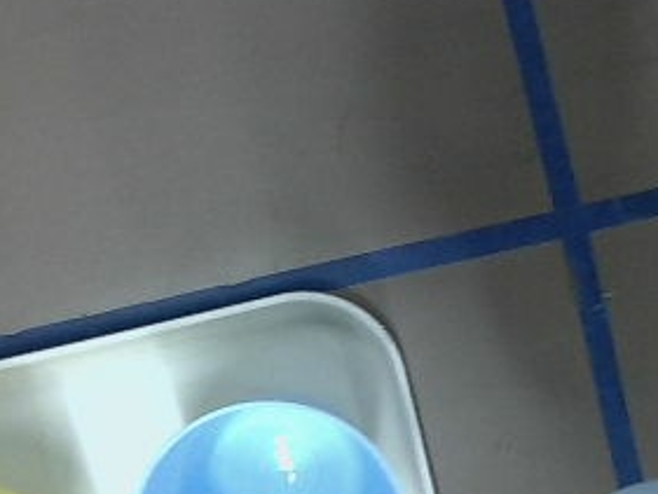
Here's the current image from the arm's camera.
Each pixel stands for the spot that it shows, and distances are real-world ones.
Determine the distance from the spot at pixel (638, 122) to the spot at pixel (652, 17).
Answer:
Somewhere around 36 mm.
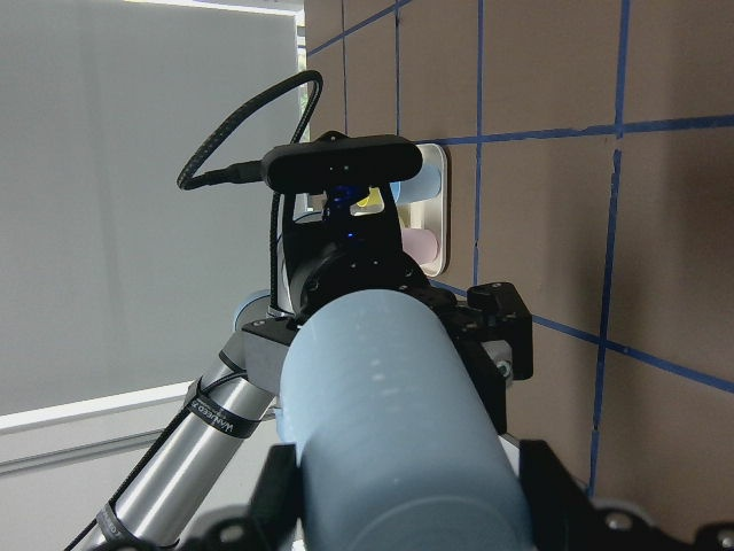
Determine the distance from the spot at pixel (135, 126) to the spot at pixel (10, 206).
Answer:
Somewhere around 484 mm.
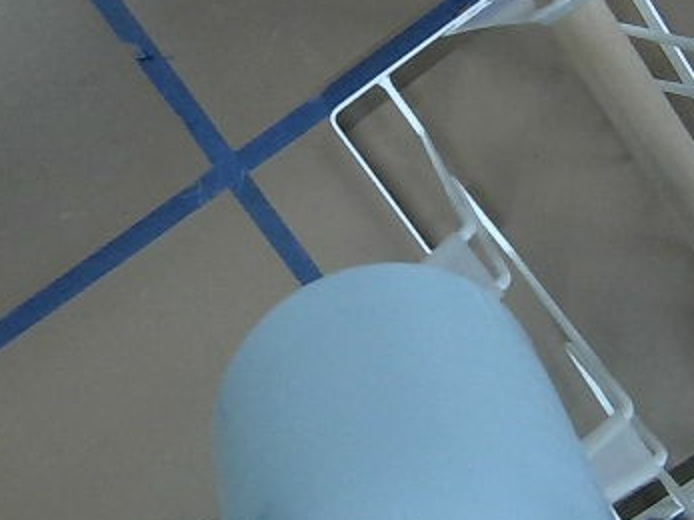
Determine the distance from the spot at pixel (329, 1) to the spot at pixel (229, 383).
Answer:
Somewhere around 227 mm.
